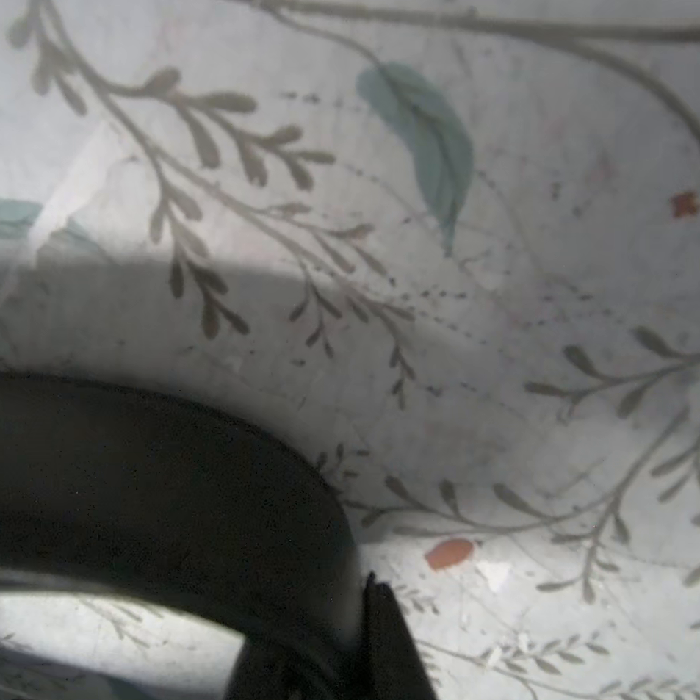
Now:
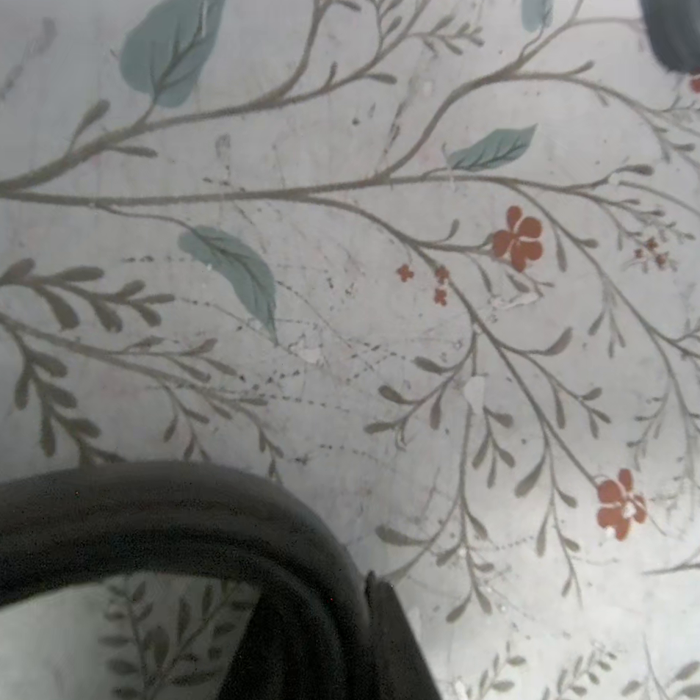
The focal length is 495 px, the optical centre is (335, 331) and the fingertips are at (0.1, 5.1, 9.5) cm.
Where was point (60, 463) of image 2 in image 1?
[186, 307]
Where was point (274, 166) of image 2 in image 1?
out of view
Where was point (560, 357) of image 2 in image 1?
out of view
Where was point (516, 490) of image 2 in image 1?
[697, 517]
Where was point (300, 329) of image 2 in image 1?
[486, 243]
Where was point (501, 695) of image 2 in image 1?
[564, 662]
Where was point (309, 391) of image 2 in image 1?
[470, 322]
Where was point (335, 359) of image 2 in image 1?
[520, 294]
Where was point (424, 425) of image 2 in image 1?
[607, 408]
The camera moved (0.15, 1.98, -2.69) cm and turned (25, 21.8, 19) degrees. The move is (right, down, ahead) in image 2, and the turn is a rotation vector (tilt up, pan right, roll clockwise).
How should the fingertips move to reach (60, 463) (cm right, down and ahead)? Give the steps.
Same point in image 1: (186, 307)
Lens distortion: small
Corrected for the turn = (186, 307) rotated by (-25, -21.8, -19) degrees = (-50, 666)
Disparity in y = 666 - 463 = 203 px
Pixels from centre = 666 - 331 = 335 px
Depth = (focal length * move down - pixels from centre * move ahead) / disparity = (495 * 1.98 - 335 * (-2.69)) / 203 = (980.1 - (-901.15)) / 203 = 1881.25 / 203 = 9.3 cm
Right of the camera ~ -5.1 cm
Down from the camera ~ 2.3 cm
Offset = (right, down, depth) - fingertips = (-5.1, 2.3, 9.3) - (0.1, 5.1, 9.5) = (-5.2, -2.8, -0.2) cm
Is that point where the fingertips would close? no
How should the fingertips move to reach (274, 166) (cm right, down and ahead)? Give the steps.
Same point in image 1: out of view, so can't triangulate
Depth by eye ~ 10.4 cm
Right of the camera ~ -1.3 cm
Down from the camera ~ -3.2 cm
Offset = (right, down, depth) - fingertips = (-1.3, -3.2, 10.4) - (0.1, 5.1, 9.5) = (-1.4, -8.3, 0.9) cm
Is that point where the fingertips would close? no
